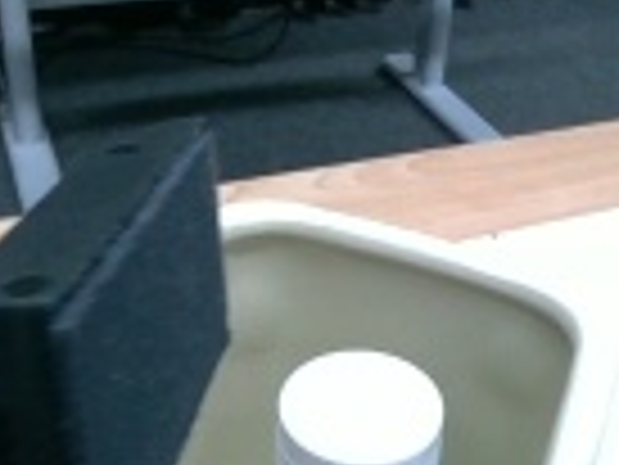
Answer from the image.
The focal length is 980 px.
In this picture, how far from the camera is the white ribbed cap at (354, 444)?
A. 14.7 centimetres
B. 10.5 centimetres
A.
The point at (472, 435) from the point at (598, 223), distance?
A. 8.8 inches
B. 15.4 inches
A.
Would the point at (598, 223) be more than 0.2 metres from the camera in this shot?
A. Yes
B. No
A.
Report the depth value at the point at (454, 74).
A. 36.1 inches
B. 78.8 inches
B.
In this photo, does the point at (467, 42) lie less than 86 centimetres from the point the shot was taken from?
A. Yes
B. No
B.
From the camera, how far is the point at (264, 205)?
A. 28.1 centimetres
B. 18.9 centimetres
B.
